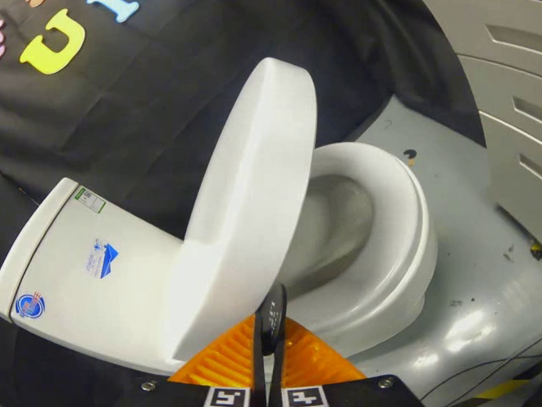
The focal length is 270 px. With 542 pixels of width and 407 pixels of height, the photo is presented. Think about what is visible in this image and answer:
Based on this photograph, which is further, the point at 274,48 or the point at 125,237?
the point at 274,48

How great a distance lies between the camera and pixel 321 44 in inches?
32.66

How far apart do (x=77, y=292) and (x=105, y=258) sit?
0.089 metres

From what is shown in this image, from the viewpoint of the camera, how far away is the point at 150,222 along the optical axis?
1049 mm

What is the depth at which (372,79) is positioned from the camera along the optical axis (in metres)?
0.956

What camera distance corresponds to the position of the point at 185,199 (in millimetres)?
1045

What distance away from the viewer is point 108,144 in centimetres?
85.1

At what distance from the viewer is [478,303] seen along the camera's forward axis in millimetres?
378

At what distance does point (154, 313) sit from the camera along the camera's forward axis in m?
0.355

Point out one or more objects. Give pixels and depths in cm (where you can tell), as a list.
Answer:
- booth wall (133, 96): 79.6 cm
- toilet (198, 243)

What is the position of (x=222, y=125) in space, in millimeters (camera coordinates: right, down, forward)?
(-174, -320, 921)

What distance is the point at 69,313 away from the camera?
24.6 centimetres

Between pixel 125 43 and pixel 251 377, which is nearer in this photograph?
pixel 251 377

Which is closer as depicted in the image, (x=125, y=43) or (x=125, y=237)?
(x=125, y=237)

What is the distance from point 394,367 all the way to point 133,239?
58.6 centimetres

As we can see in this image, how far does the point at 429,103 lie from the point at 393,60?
0.239 metres

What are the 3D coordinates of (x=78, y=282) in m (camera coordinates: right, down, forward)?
(-0.271, 0.127, 0.291)

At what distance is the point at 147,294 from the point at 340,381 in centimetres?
38.2
